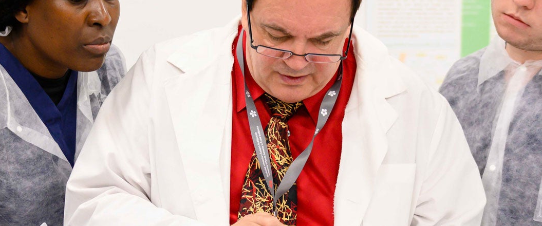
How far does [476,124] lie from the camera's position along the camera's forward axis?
68.0 inches

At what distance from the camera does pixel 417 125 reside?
1435mm

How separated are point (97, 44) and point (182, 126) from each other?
0.88 feet

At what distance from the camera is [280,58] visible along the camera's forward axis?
52.3 inches

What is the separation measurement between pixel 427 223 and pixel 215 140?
1.38 ft

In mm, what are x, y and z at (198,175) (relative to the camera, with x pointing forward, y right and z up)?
(1306, -133, -113)

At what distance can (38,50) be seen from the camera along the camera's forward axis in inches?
56.9

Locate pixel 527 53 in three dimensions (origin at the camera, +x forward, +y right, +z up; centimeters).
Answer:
(170, 55, 13)

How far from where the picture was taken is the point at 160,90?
1390mm

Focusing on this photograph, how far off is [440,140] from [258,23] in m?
0.42

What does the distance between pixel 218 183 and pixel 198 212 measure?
0.21ft

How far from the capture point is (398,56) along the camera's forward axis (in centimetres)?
295

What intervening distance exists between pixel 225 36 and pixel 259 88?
0.47ft

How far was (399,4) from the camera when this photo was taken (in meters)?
2.92

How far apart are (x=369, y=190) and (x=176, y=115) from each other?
14.8 inches

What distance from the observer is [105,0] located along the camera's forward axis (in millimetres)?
1462

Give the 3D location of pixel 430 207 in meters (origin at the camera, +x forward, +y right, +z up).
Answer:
(1.40, 0.29, -0.18)

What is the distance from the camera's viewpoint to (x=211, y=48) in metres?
1.46
